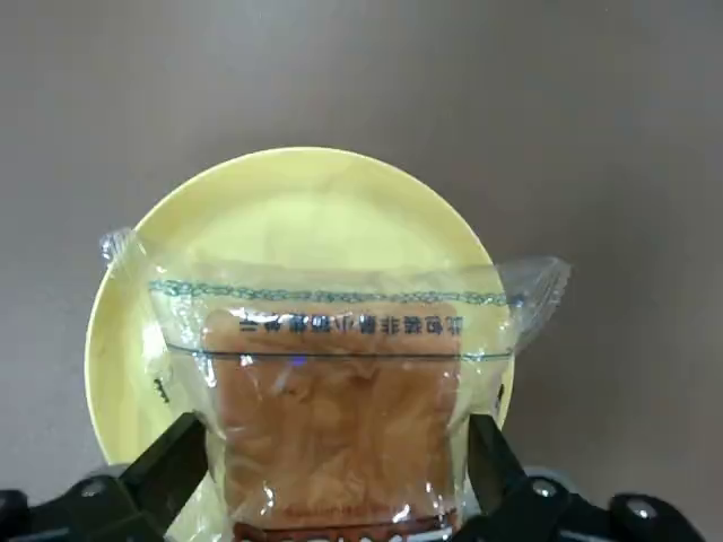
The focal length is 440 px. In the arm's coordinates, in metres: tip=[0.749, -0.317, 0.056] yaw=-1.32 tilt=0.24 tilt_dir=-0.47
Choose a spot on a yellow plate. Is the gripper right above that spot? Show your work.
Yellow plate: at (294, 203)
Going straight down, the gripper lands at: (340, 419)
Error right in the picture ~ -0.017 m
Error up in the picture ~ 0.087 m
Picture right, in the arm's axes = (cos(yaw), sin(yaw)) = (cos(-1.32), sin(-1.32)) = (0.248, -0.969)
Picture up, in the arm's axes = (-sin(yaw), cos(yaw)) = (0.969, 0.248)
Move = error right * picture right + error up * picture up = -0.017 * (0.248, -0.969) + 0.087 * (0.969, 0.248) = (0.080, 0.038) m
Goal = tip + move = (0.749, -0.317) + (0.080, 0.038) = (0.829, -0.279) m
Distance to move = sqrt(0.080**2 + 0.038**2) = 0.089 m
Lined up (within 0.02 m)? 0.089 >= 0.02, so no
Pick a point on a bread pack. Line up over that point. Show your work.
Bread pack: at (334, 372)
Going straight down, the gripper lands at: (340, 419)
Error right in the picture ~ -0.004 m
Error up in the picture ~ 0.021 m
Picture right, in the arm's axes = (cos(yaw), sin(yaw)) = (cos(-1.32), sin(-1.32)) = (0.248, -0.969)
Picture up, in the arm's axes = (-sin(yaw), cos(yaw)) = (0.969, 0.248)
Move = error right * picture right + error up * picture up = -0.004 * (0.248, -0.969) + 0.021 * (0.969, 0.248) = (0.019, 0.009) m
Goal = tip + move = (0.749, -0.317) + (0.019, 0.009) = (0.768, -0.308) m
Distance to move = sqrt(0.019**2 + 0.009**2) = 0.021 m
Lined up already (within 0.02 m)? 0.021 >= 0.02, so no
